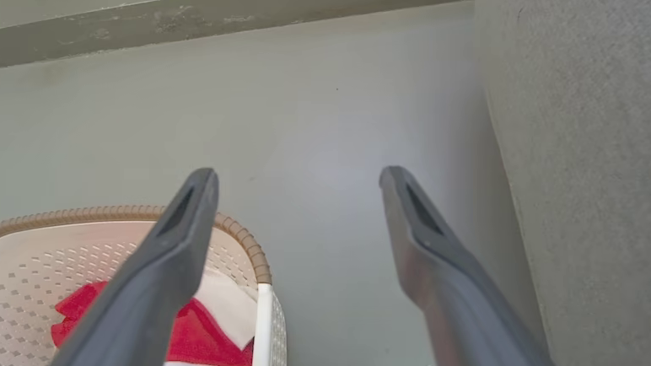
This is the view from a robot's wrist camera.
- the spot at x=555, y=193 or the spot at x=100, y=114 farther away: the spot at x=100, y=114
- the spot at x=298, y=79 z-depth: 510 millimeters
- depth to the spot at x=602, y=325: 188 millimeters
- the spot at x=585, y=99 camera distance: 188 millimeters
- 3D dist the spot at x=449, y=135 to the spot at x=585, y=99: 254 millimeters
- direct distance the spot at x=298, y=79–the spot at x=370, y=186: 176 millimeters
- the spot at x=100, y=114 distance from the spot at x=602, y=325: 567 millimeters
